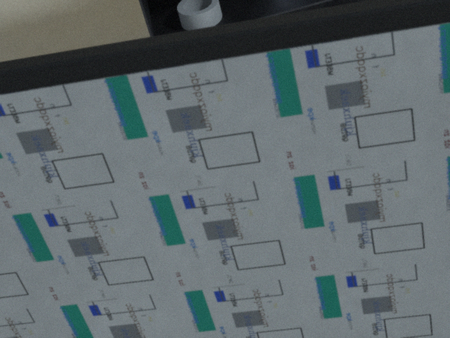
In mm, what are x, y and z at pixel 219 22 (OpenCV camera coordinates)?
(-14, -377, 2175)

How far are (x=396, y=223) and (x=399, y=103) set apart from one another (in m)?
0.059

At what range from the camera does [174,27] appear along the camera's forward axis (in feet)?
7.229

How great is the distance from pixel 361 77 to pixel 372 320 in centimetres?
13.2

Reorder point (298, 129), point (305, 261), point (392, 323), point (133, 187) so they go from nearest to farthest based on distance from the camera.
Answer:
point (298, 129)
point (133, 187)
point (305, 261)
point (392, 323)

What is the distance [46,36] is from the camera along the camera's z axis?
2.820 meters

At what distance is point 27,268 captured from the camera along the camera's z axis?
36.3cm

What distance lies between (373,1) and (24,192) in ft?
0.503

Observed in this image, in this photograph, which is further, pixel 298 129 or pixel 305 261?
pixel 305 261

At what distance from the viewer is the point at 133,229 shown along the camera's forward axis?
345 millimetres

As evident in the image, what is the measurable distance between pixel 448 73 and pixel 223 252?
12.0cm

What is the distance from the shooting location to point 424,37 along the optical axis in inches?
11.03

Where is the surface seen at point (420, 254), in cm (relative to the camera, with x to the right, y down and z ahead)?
(8.0, 3.5, 34.8)

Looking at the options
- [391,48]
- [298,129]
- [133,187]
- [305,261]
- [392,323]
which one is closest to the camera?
[391,48]

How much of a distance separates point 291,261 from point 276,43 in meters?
0.107

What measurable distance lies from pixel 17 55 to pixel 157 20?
713 millimetres

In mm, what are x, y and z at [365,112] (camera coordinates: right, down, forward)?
(50, -20, 301)

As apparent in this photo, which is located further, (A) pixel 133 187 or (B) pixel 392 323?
(B) pixel 392 323

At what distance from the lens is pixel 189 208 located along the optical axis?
33.6 cm

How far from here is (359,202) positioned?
1.083ft

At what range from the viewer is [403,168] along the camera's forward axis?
1.042 ft

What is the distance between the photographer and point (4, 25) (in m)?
2.946
